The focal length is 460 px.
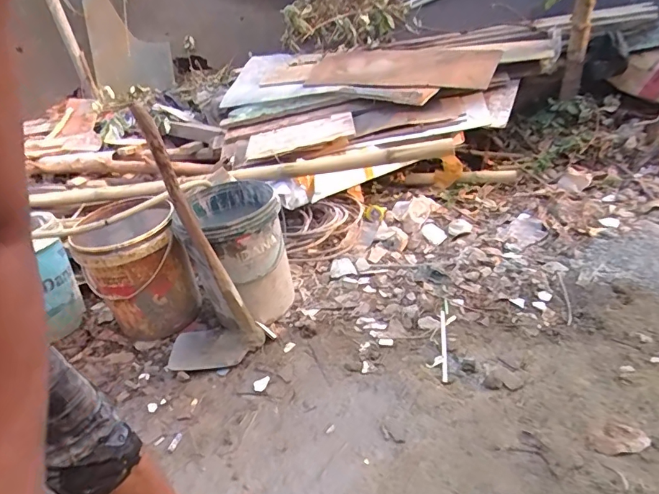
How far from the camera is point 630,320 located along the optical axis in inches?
48.32

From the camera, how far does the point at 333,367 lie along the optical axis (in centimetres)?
122.9

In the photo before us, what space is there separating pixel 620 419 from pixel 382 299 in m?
0.675

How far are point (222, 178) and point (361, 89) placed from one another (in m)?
0.754

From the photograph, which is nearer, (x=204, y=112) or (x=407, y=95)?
(x=407, y=95)

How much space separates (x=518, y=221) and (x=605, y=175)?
51.3cm

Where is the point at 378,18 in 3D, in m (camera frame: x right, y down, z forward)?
(0.238, -1.108, 2.233)

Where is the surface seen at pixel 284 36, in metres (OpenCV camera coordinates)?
(-0.257, -1.188, 2.597)

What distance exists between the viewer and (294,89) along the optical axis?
221.8cm

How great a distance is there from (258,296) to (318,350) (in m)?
0.228

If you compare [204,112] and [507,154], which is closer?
[507,154]

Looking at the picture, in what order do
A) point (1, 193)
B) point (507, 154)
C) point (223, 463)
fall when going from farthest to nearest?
point (507, 154) > point (223, 463) > point (1, 193)

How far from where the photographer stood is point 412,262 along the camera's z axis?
1.569 meters

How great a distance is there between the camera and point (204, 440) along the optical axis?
1.089m

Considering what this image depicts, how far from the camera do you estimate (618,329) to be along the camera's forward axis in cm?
122.4

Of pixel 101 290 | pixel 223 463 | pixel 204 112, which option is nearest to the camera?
pixel 223 463

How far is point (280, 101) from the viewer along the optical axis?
7.373 ft

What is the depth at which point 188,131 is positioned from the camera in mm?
2462

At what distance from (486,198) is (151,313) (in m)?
1.324

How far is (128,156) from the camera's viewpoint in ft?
7.803

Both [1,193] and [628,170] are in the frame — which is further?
[628,170]

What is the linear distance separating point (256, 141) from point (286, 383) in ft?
3.787

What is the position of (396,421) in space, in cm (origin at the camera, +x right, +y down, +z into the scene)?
(15.7, 40.9, 107.8)
